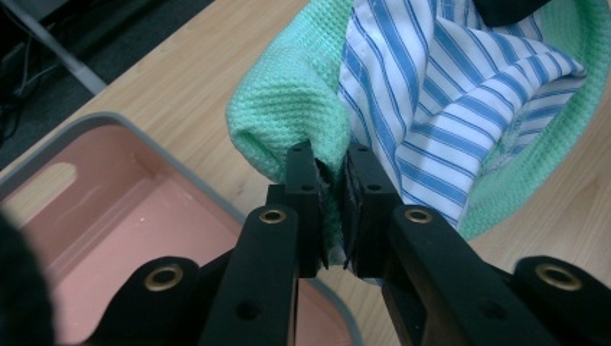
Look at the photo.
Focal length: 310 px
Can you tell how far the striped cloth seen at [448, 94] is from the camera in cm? The striped cloth seen at [448, 94] has a depth from the camera of 12.6 centimetres.
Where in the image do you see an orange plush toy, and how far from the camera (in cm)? This image doesn't seem to have an orange plush toy in it.
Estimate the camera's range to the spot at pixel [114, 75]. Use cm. Along the camera's viewing axis, the spot at pixel [114, 75] is 144.3 centimetres out.
